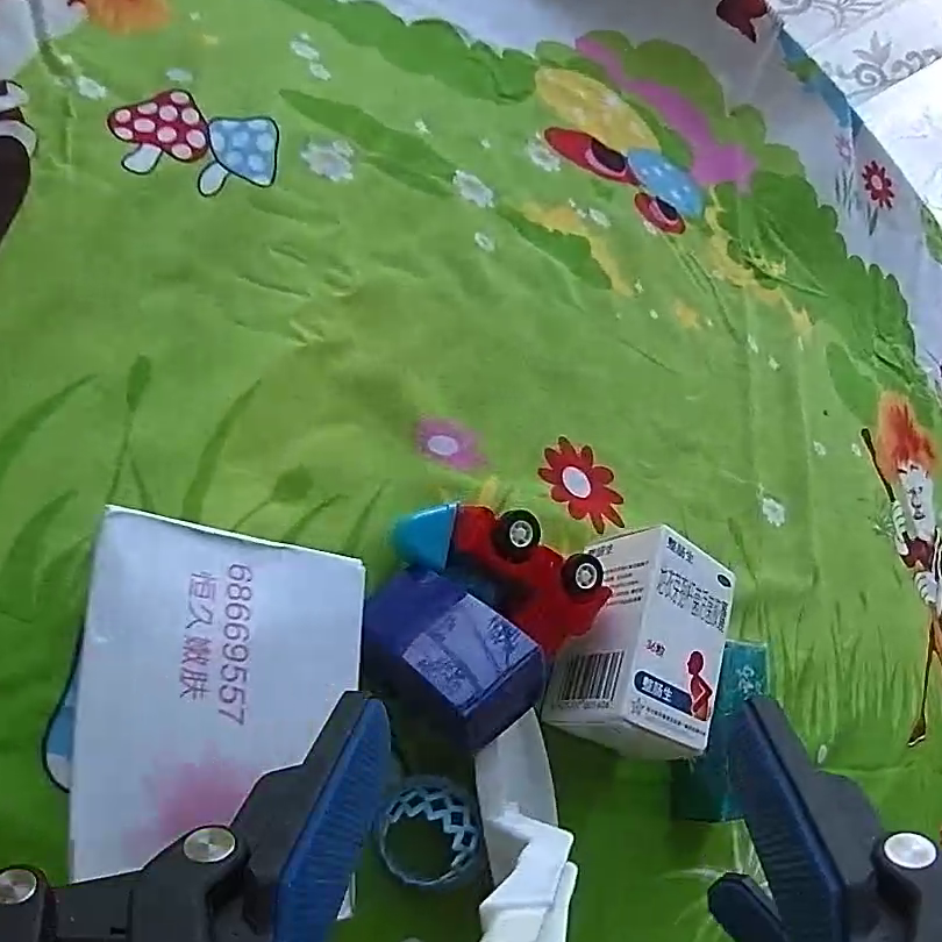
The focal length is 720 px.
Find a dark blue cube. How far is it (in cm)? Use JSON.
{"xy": [452, 657], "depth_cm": 17.4}
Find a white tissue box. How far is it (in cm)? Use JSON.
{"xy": [197, 678], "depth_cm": 13.5}
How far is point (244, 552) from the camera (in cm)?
15.1
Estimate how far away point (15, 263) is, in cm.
15.1
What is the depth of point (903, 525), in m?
0.456
